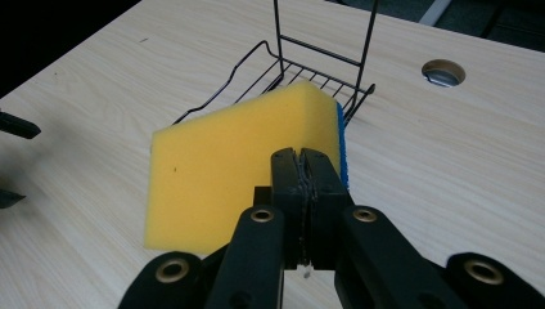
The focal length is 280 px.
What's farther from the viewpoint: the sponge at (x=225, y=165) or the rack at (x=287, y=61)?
the rack
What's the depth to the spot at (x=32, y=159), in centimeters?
36.3 cm
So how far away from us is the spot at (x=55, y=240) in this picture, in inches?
11.6 in
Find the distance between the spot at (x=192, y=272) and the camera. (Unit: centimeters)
5.7 cm
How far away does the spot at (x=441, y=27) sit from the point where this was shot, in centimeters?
127.2 cm
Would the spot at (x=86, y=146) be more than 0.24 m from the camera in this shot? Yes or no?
yes
